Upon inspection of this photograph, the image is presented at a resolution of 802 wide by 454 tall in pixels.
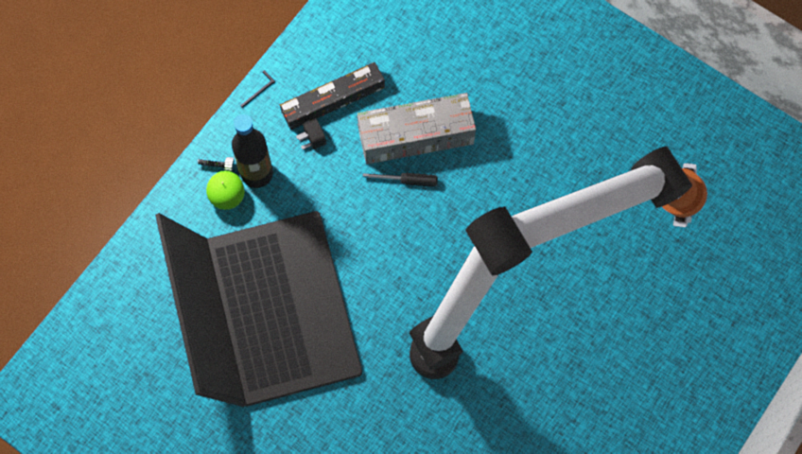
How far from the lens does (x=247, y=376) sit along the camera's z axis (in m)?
2.20

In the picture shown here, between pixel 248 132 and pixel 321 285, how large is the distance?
310mm

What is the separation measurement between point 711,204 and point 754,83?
0.24 m

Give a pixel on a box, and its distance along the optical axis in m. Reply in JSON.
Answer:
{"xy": [332, 96], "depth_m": 2.340}

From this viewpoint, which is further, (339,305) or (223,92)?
(223,92)

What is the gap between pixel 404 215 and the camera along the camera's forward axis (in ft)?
7.57

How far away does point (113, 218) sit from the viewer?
10.010ft

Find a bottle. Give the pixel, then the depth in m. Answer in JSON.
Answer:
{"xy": [251, 153], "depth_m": 2.179}

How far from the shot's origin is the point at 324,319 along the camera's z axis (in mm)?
2234

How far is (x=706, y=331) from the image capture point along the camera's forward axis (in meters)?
2.25

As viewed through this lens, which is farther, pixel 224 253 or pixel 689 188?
pixel 224 253

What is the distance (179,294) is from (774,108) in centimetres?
114.1

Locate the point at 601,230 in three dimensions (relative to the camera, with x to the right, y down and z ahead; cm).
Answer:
(35.8, 0.6, 230.2)

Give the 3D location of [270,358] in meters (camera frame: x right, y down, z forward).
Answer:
(-0.223, 0.227, 2.210)

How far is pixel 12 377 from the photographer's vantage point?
7.249 ft

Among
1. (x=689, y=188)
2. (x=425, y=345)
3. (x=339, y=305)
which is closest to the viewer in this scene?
(x=689, y=188)

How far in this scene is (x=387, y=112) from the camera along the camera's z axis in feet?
7.53

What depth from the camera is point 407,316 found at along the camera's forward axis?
88.56 inches

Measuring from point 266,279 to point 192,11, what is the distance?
3.911 feet
